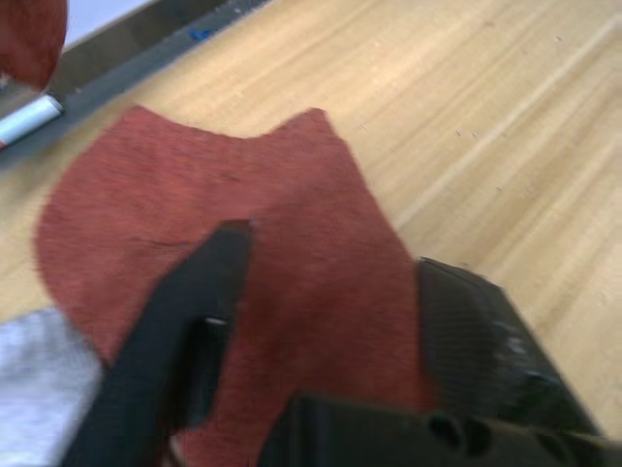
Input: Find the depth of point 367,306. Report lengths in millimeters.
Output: 111 mm
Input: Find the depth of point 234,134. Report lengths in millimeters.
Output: 159 mm
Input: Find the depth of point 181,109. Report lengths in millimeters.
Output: 168 mm
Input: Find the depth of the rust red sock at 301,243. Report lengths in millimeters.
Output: 123 mm
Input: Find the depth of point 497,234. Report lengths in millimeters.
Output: 132 mm
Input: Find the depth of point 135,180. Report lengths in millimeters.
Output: 142 mm
